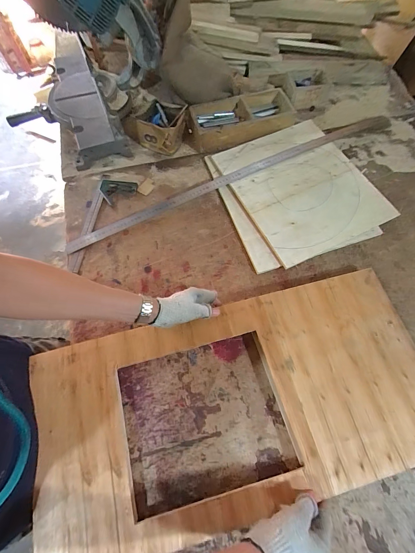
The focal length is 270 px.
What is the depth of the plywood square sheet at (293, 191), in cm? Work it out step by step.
Opposite edges: (251, 263), (396, 208)
Real size ~ 40.4 cm
Size in the image = sqrt((396 - 251)**2 + (263 - 208)**2) = 155 px
Depth = focal length * real size / size in the image = 270 * 40.4 / 155 = 70.4 cm
